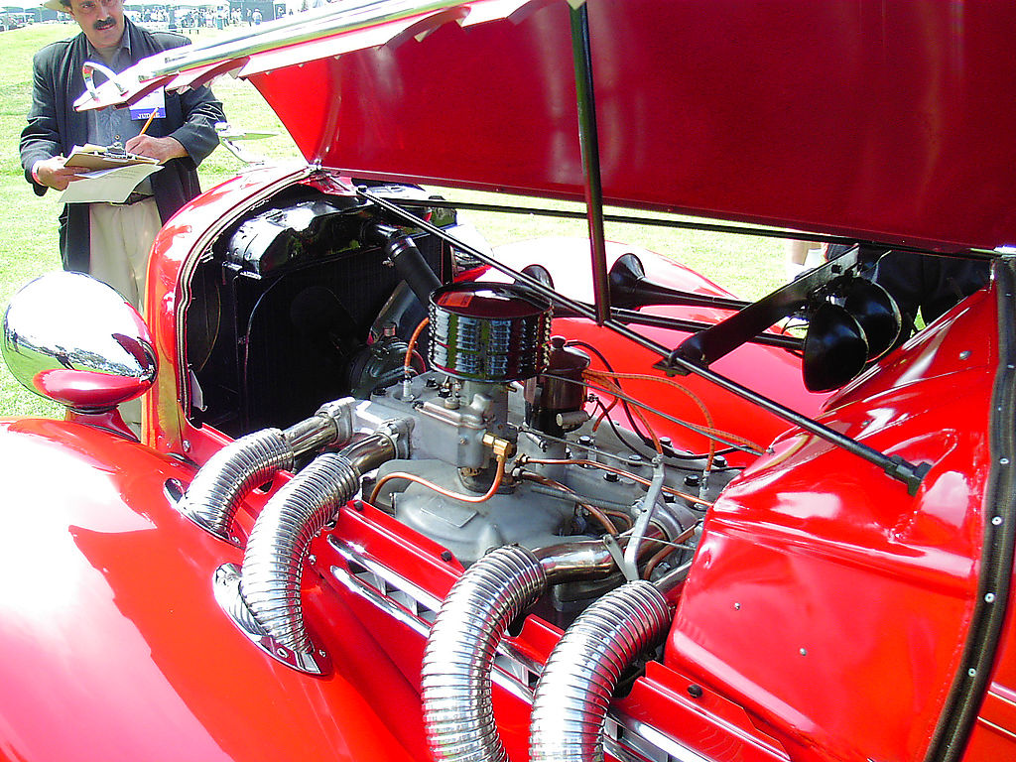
From the white paper on clipboard seen at 108,184 to the copper pipe seen at 614,469 it is 1.56 metres.
Between the hood prop rod seen at 670,356 and the khaki trousers seen at 125,261, the lens is nearest to the hood prop rod.
From the lens, the copper pipe seen at 614,469 is about 1.99 metres away.
